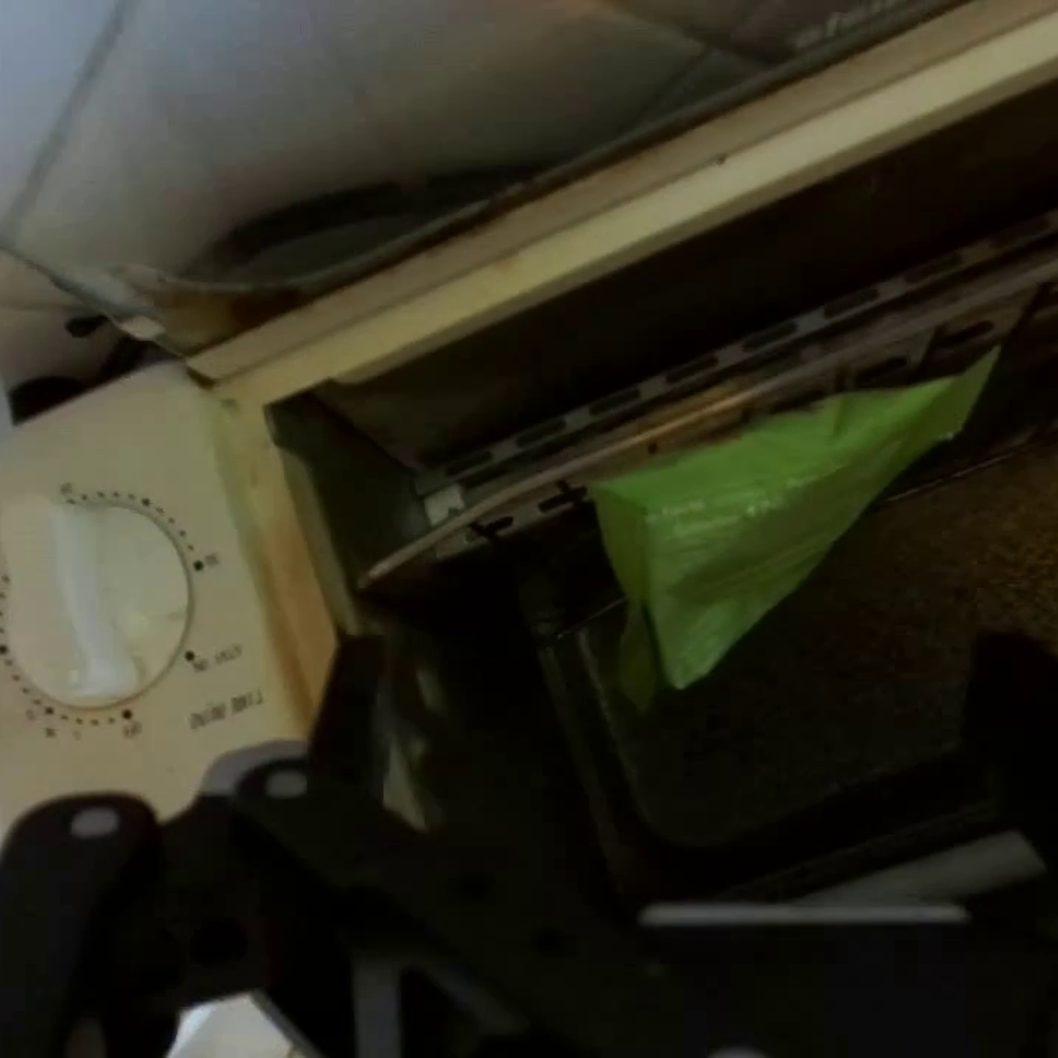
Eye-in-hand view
### If the dial were moved to the other side of the green packet at x=723, y=519, which way would it travel in the picture, left or right?
A: left
B: right
B

### Which is horizontally closer to the right edge of the image, the green packet at x=723, y=519 or the dial?
A: the dial
B: the green packet
B

